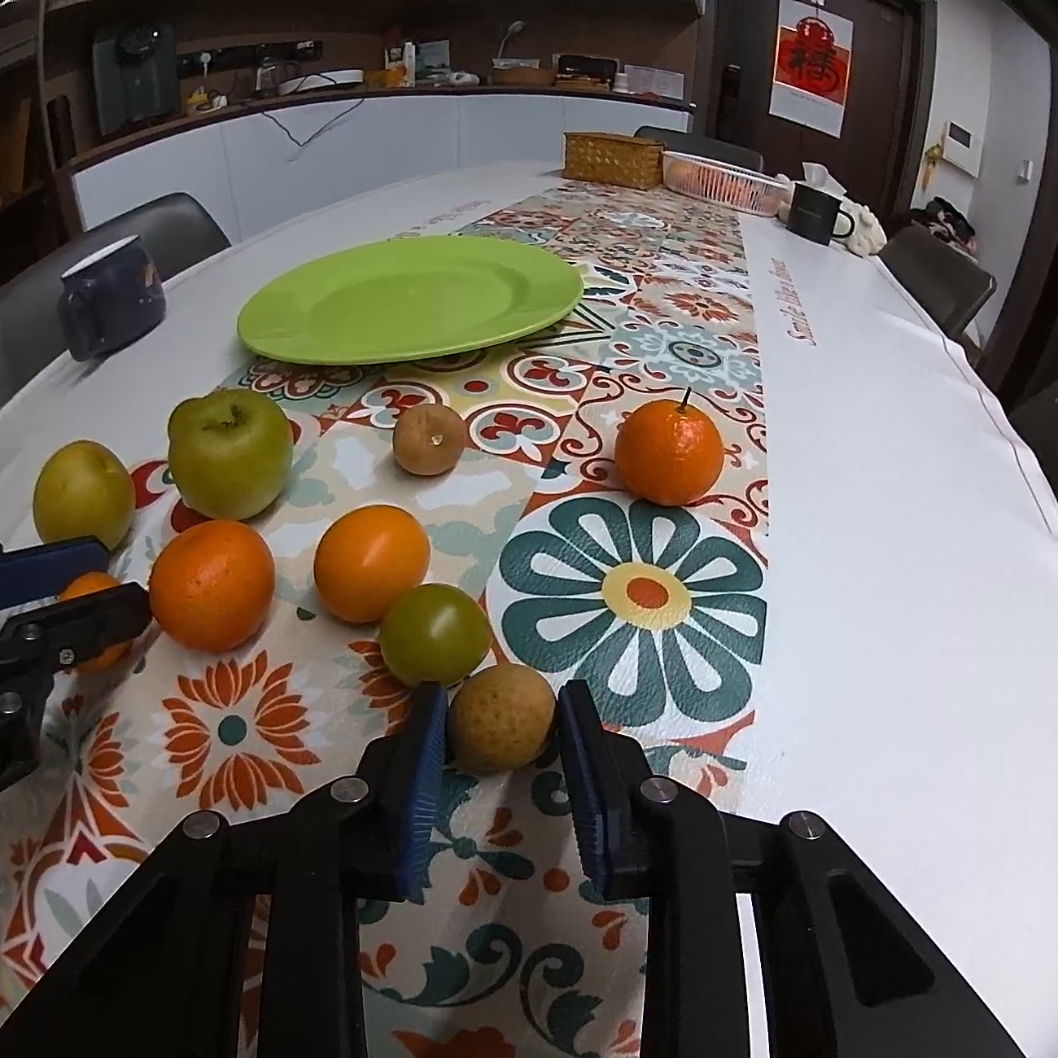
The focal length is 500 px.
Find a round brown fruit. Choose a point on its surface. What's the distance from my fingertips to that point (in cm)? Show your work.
Where the fingertips would meet: pixel (506, 699), depth: about 12.9 cm
Round brown fruit: pixel (429, 439), depth: about 17.4 cm
Forward = object depth - fingertip depth = 17.4 - 12.9 = 4.5 cm
Right of the fingertips: about -2.7 cm
Down from the fingertips: about -8.0 cm
Total distance = sqrt(forward^2 + right^2 + down^2) = sqrt(4.5^2 + (-2.7)^2 + (-8.0)^2) = 9.6 cm
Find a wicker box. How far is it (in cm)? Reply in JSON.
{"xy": [592, 155], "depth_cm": 65.8}
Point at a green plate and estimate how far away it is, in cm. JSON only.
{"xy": [429, 295], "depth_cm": 29.5}
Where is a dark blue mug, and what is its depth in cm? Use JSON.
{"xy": [112, 299], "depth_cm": 26.6}
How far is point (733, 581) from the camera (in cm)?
16.2
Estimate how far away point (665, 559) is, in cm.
16.8
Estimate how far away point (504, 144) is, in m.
1.465
